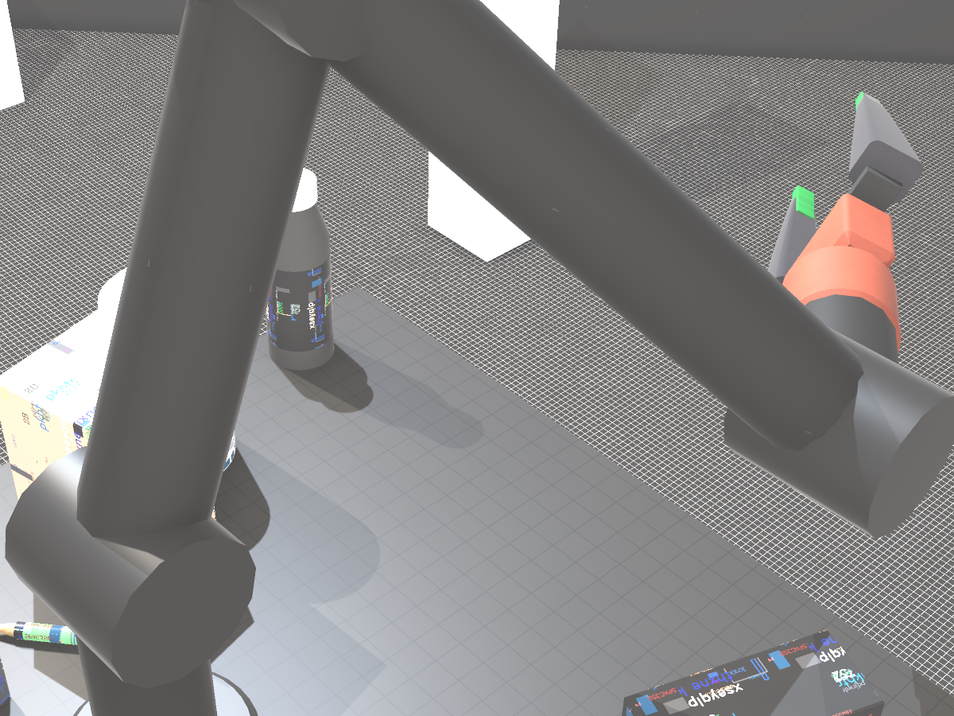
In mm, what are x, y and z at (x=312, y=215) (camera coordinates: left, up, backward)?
(99, 86, -896)

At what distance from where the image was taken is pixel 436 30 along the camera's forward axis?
1.706ft

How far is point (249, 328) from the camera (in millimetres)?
562

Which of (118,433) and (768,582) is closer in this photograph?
(118,433)

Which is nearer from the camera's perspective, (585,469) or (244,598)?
(244,598)

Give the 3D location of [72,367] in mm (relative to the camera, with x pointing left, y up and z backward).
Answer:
(201, -5, -743)

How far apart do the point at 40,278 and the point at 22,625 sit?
1.902m

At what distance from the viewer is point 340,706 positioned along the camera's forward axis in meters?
0.747

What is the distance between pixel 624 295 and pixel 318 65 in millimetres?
151

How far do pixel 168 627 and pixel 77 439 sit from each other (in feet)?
0.522

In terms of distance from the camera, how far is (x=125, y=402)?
1.844 feet

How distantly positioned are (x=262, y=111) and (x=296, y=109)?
0.043ft

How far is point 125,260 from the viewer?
2627 millimetres

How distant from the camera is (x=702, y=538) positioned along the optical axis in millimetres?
846

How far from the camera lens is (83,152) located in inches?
114.47

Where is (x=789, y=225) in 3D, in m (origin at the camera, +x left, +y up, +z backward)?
(-0.184, 0.078, -0.881)

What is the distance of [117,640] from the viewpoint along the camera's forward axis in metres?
0.571

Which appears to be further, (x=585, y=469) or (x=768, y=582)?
(x=585, y=469)

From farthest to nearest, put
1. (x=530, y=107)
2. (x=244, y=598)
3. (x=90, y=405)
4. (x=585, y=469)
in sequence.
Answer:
(x=585, y=469) > (x=90, y=405) > (x=244, y=598) > (x=530, y=107)

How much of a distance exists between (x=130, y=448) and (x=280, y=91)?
150 mm

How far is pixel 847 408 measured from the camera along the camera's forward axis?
0.625 metres

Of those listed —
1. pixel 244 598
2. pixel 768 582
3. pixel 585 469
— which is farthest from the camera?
pixel 585 469

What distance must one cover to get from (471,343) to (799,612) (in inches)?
66.25
